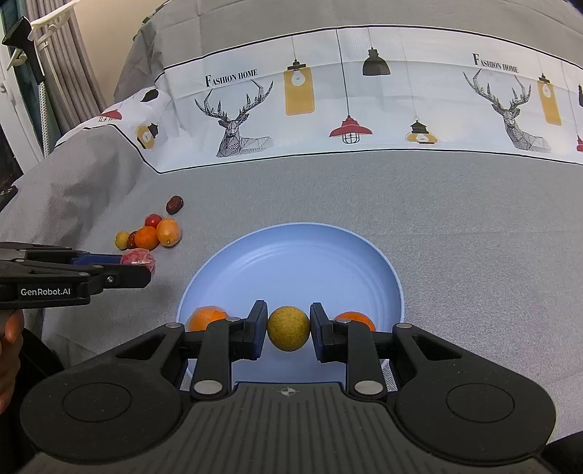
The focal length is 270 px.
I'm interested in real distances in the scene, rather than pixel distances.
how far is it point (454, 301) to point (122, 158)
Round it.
Approx. 0.60 metres.
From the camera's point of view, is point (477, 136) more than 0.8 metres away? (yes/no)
No.
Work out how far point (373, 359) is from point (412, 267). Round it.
Approx. 0.21 metres.
